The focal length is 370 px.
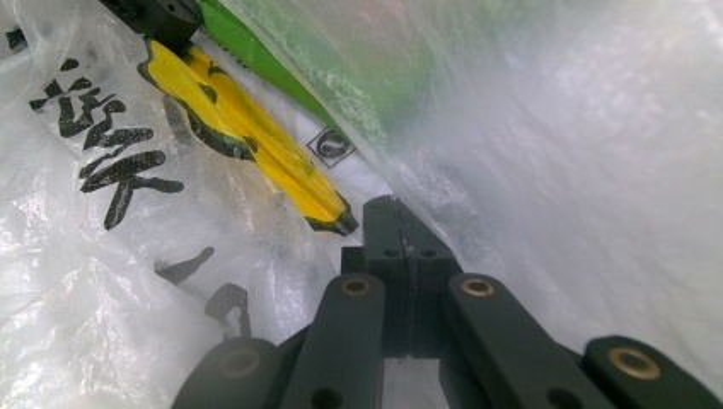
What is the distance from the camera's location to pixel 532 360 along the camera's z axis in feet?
0.174

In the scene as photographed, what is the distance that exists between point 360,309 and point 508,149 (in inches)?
4.82

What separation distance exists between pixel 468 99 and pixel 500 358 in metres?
0.133

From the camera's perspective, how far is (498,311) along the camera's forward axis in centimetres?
6.4

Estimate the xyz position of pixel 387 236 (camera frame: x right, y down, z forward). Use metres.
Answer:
(0.006, 0.008, 0.088)

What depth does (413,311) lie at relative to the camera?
7.9cm

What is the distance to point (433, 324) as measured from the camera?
7.8 centimetres

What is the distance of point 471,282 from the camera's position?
73mm

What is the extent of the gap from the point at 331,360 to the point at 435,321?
3.2 centimetres

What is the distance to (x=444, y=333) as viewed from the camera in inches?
2.97

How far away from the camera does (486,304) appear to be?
0.066 metres

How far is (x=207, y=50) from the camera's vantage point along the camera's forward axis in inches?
6.65

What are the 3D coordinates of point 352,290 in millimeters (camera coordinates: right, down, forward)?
(-2, 17, 71)

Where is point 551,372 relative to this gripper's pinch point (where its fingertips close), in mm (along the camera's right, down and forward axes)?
(17, 17, -62)

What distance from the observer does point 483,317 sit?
63 millimetres

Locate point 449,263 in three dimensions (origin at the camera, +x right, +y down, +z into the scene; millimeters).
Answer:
(19, 13, 79)

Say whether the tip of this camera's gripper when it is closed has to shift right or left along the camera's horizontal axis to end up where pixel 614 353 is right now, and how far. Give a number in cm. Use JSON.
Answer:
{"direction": "right", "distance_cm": 3.0}

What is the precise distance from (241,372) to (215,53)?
6.14 inches

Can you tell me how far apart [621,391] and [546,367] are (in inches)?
0.43

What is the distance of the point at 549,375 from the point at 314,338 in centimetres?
3.4

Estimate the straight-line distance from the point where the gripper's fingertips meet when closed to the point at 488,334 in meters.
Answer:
0.057
